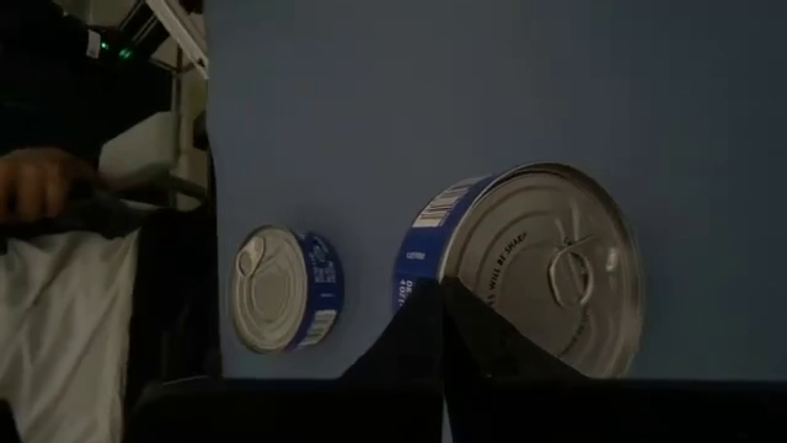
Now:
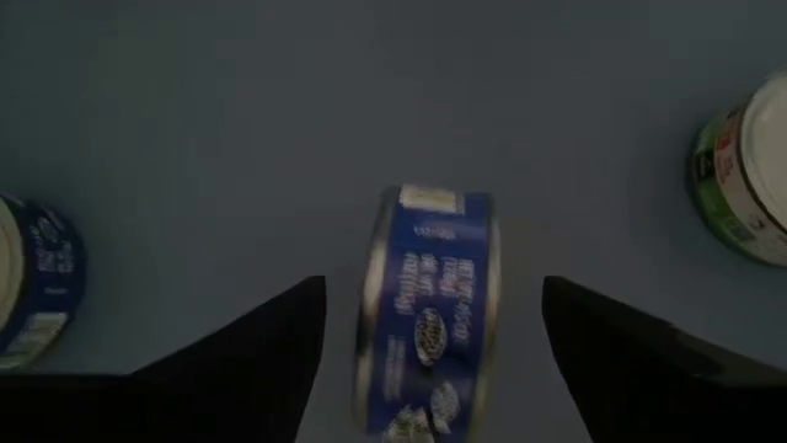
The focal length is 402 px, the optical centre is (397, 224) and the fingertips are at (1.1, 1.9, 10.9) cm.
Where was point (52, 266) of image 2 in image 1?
[323, 278]
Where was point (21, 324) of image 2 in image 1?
[311, 318]
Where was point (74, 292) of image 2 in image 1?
[337, 294]
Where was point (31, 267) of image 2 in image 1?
[311, 281]
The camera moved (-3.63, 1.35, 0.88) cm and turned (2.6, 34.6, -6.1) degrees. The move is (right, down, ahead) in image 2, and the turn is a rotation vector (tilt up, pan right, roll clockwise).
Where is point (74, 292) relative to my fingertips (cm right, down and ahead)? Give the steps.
Same point in image 1: (337, 294)
Lens distortion: too large to triangulate
Depth ~ 17.8 cm
Right of the camera ~ -14.5 cm
Down from the camera ~ 3.0 cm
From the fingertips = (right, down, depth) - fingertips = (-14.5, 3.0, 17.8) - (1.1, 1.9, 10.9) = (-15.6, 1.1, 6.9) cm
Between the fingers? no
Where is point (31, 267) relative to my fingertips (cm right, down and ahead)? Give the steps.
Same point in image 1: (311, 281)
Lens distortion: too large to triangulate
Depth ~ 15.9 cm
Right of the camera ~ -14.7 cm
Down from the camera ~ 1.7 cm
From the fingertips = (right, down, depth) - fingertips = (-14.7, 1.7, 15.9) - (1.1, 1.9, 10.9) = (-15.8, -0.2, 5.0) cm
Between the fingers? no
